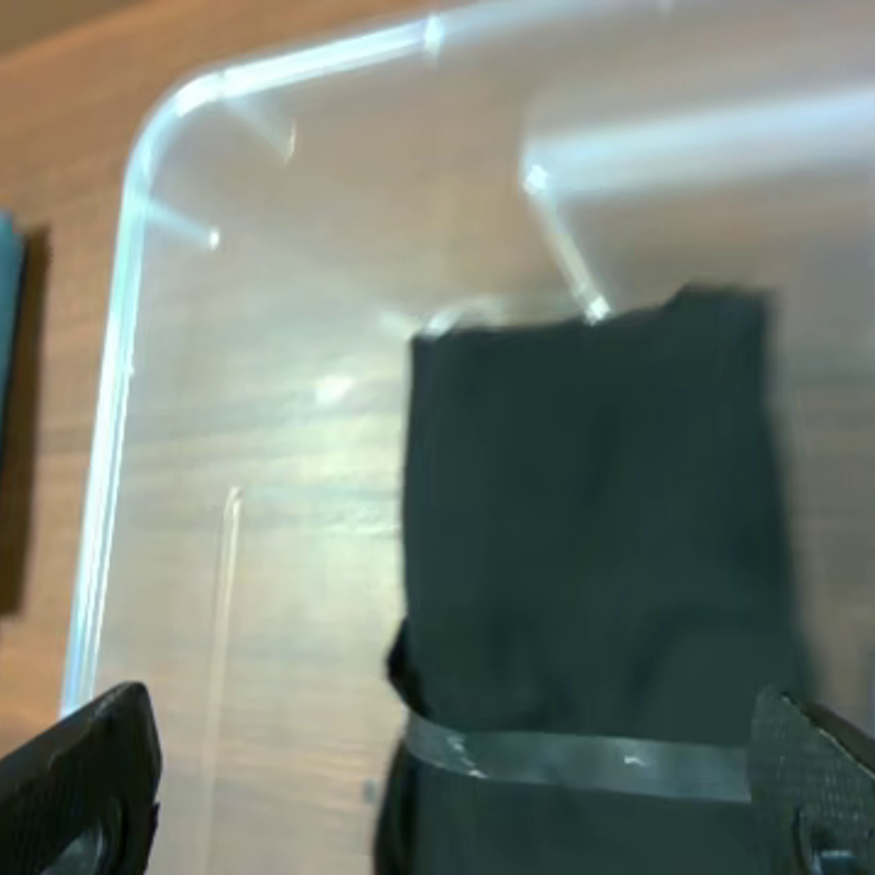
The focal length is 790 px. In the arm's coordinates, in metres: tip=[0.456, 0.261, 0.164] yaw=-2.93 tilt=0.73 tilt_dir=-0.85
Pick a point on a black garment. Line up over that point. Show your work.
Black garment: at (601, 623)
Spot straight below the gripper: (656, 654)
Error right in the picture ≈ -0.014 m
Error up in the picture ≈ 0.007 m
Picture right, in the arm's axes = (cos(yaw), sin(yaw)) = (cos(-2.93), sin(-2.93)) = (-0.978, -0.210)
Picture up, in the arm's axes = (-sin(yaw), cos(yaw)) = (0.210, -0.978)
Move = error right · picture right + error up · picture up = -0.014 · (-0.978, -0.210) + 0.007 · (0.210, -0.978) = (0.015, -0.004) m
Target = tip + move = (0.456, 0.261) + (0.015, -0.004) = (0.471, 0.257) m
Length of the move = √(0.015² + (-0.004)²) = 0.016 m
Lined up already (within 0.02 m)? 0.016 < 0.02, so yes
